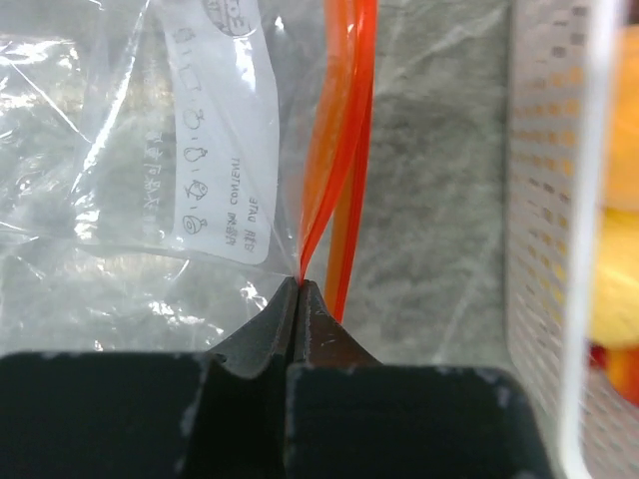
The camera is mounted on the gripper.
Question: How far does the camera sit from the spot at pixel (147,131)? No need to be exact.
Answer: 19 centimeters

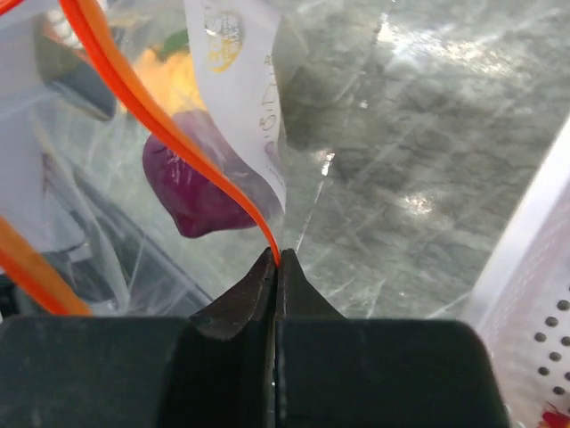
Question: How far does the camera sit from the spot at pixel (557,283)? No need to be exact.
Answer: 19 centimeters

